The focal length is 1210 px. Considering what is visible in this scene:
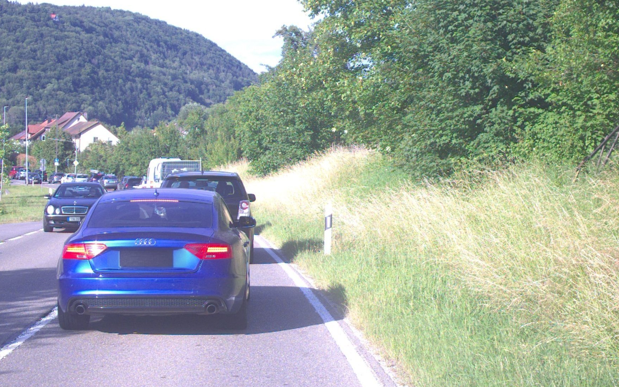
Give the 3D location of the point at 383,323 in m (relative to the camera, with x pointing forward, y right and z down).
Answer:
(11.80, 0.72, 1.25)

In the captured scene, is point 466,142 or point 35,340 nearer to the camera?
point 35,340

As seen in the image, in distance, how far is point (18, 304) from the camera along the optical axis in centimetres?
1415

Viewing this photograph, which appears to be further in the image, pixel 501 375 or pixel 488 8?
pixel 488 8

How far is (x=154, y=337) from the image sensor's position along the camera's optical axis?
11286 millimetres

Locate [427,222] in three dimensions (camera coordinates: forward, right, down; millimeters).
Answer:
(20729, 2020, 492)

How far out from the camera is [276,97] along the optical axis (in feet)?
229

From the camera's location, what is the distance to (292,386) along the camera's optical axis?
8800 mm

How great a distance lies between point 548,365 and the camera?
25.7 feet

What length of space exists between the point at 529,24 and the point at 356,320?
1847 centimetres

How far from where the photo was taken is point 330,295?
15.7m

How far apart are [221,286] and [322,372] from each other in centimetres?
179

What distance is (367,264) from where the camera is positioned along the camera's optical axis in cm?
1775

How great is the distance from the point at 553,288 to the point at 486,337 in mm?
1416

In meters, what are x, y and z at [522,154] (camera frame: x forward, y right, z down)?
(28.08, 4.93, -0.90)

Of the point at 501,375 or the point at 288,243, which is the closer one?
the point at 501,375

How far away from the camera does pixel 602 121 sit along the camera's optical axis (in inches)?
1061

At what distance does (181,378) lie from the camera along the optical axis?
9081 mm

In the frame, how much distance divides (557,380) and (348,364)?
8.60ft

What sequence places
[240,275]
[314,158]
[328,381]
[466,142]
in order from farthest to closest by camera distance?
[314,158] → [466,142] → [240,275] → [328,381]

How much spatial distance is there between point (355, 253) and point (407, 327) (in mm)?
9474

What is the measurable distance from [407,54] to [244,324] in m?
24.3

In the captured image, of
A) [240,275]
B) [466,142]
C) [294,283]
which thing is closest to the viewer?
[240,275]
